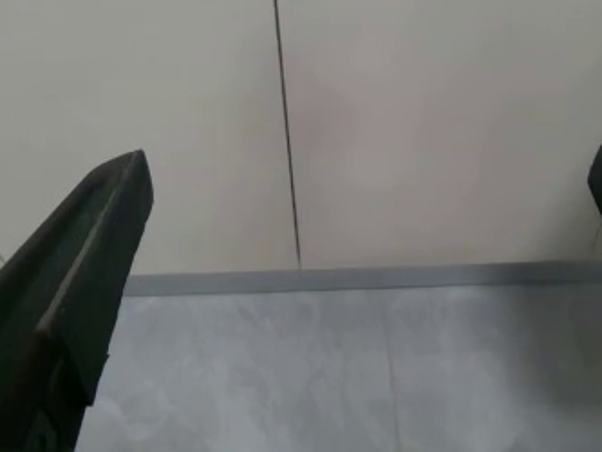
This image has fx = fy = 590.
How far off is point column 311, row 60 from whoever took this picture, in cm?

~61.7 centimeters

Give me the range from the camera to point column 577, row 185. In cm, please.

~73.7 centimeters

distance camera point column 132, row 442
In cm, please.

~80.0 centimeters

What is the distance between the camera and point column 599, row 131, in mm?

~683 millimeters

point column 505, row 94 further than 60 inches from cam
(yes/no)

No

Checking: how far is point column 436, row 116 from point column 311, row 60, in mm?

~161 millimeters

